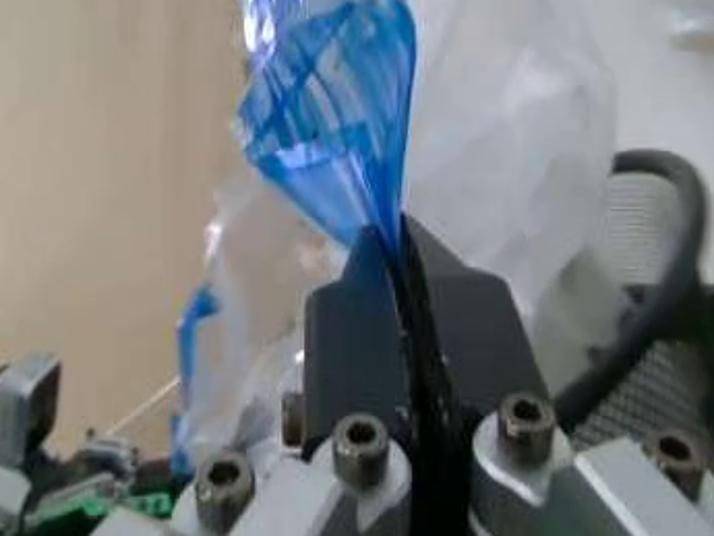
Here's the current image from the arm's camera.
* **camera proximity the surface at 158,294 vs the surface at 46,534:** surface at 46,534
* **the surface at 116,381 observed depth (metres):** 2.31
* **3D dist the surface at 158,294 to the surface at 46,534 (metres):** 1.97
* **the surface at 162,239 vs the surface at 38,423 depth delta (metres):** 1.86
